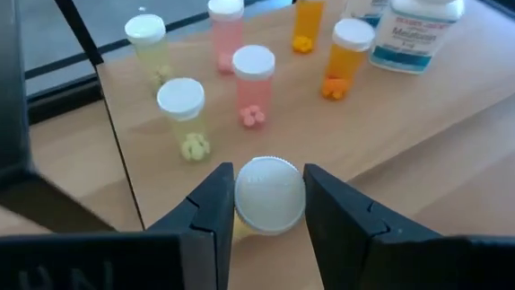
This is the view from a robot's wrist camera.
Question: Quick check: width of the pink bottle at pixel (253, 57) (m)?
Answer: 0.022 metres.

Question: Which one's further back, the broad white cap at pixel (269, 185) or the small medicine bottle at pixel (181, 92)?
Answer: The small medicine bottle.

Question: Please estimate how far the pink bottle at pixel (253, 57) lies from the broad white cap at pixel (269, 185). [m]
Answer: 0.101 metres.

